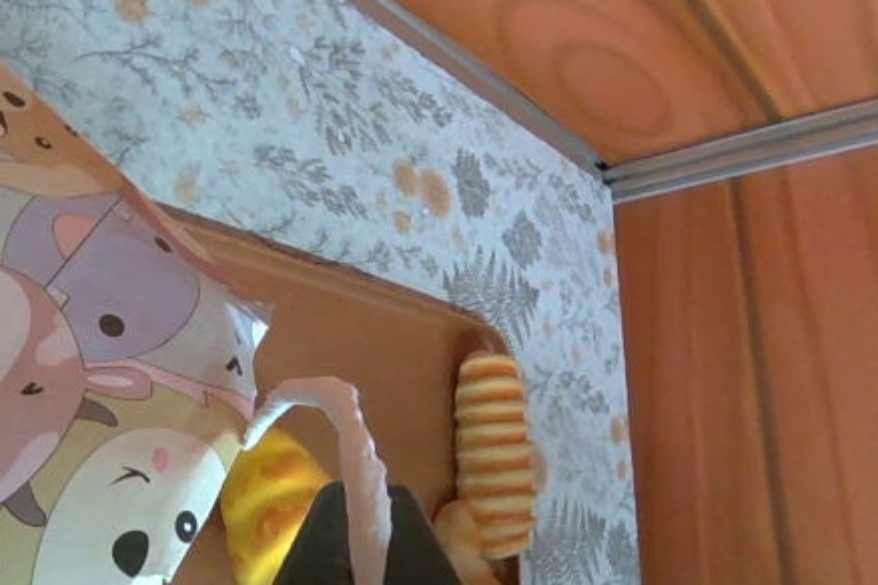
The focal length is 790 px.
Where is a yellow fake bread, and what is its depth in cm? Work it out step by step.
Position in the image: (492, 441)
Edge pixels: (496, 353), (496, 557)
Apparent size = 557 - 353 = 204 px
Physical size: about 14.4 cm
Distance = focal length * physical size / apparent size = 790 * 14.4 / 204 = 55.8 cm
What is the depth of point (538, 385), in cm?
69.7
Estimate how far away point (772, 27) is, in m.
0.687
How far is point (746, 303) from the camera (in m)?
0.834
